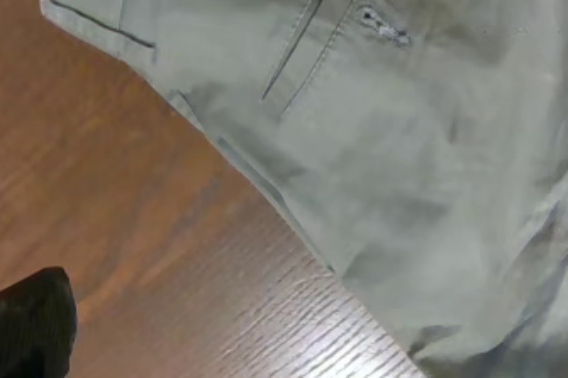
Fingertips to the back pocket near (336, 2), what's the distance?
It's 0.14 meters.
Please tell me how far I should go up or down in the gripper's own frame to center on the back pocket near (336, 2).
Go 0.02 meters up.
